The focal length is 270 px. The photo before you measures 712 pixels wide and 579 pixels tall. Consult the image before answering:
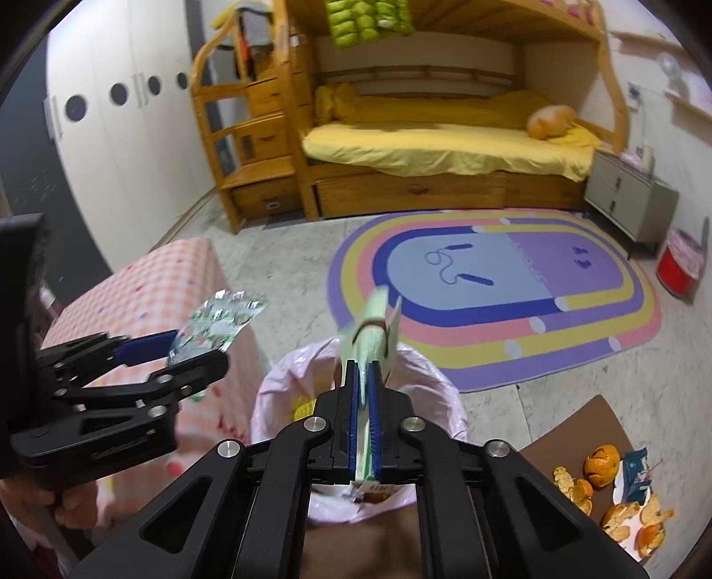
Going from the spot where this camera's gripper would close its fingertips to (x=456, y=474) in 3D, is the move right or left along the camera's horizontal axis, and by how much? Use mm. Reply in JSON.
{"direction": "right", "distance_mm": 23}

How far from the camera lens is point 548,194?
1.147 meters

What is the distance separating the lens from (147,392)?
91 millimetres

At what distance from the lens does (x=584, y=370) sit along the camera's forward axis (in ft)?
1.865

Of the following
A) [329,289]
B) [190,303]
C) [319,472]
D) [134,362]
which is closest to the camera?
[319,472]

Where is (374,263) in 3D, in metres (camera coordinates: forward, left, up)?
(1.006, -0.055, 0.145)

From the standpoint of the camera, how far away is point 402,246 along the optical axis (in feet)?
3.510

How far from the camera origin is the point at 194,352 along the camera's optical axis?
0.156 metres

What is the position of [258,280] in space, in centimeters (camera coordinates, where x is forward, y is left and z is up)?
(102.7, 39.8, 8.6)

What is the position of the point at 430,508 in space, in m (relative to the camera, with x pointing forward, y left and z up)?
(0.047, -0.016, -0.045)

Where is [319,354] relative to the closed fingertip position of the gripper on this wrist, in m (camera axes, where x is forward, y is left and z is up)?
(0.273, 0.061, -0.040)

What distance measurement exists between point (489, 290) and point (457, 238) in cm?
32.5

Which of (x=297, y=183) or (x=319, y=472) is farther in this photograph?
(x=297, y=183)

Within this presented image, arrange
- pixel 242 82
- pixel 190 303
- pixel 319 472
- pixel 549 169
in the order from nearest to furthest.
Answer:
1. pixel 319 472
2. pixel 190 303
3. pixel 549 169
4. pixel 242 82

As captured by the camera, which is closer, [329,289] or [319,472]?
[319,472]

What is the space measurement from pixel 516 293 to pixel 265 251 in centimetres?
103.5

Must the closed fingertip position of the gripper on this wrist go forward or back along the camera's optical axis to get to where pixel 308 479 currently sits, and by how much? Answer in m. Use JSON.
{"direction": "back", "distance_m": 0.065}

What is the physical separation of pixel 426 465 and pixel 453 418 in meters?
0.274

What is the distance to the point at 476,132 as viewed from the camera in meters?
1.304

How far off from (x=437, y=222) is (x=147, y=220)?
5.572 feet

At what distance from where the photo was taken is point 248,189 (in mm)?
1287

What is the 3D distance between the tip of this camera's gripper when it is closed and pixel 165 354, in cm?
14.9

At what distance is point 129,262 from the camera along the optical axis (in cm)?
115.2

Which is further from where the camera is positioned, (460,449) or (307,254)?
(307,254)

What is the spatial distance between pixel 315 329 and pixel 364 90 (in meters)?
2.253

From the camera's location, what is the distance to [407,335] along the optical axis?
0.753m

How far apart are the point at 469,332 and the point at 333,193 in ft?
2.902
